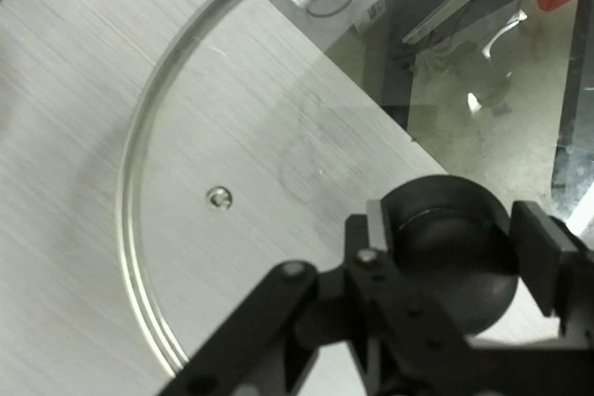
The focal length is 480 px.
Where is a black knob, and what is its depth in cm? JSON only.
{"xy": [455, 268], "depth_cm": 15.1}
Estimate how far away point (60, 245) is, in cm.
30.0
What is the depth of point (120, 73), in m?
0.30
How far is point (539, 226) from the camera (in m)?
0.15
